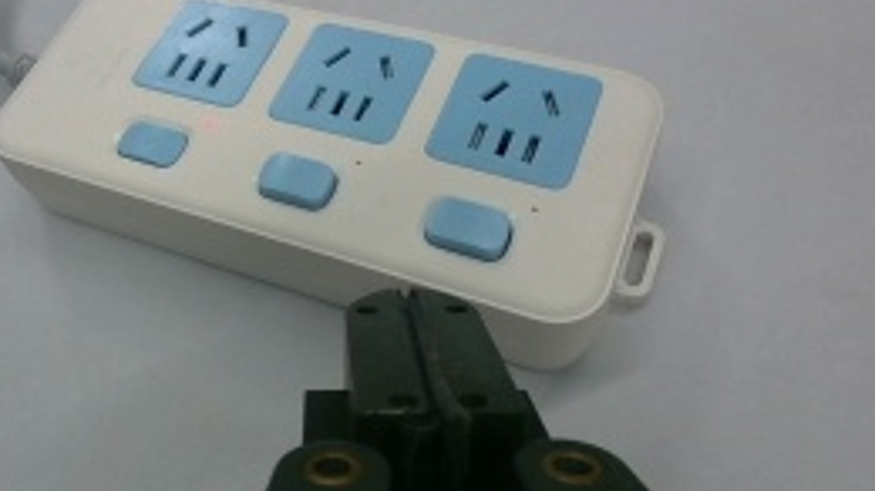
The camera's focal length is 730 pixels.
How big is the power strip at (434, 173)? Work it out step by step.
Physical size ≈ 17.4 cm
Edges: (51, 47), (662, 248)
Size in pixels = √((662 − 51)² + (248 − 47)²) = 643 px
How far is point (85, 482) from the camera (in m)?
0.179
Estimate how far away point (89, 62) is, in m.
0.203
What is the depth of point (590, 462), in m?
0.074
